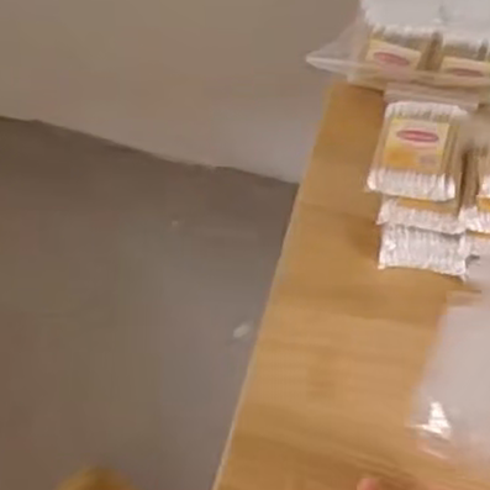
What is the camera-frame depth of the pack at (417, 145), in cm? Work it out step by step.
Edges: (424, 102), (410, 199)
Physical size across the line of sight ≈ 6.6 cm
Size in pixels = √((424 - 410)² + (199 - 102)²) = 98 px
Focal length ≈ 880 px
Depth = focal length · physical size / size in pixels = 880 · 6.6 / 98 = 59.3 cm
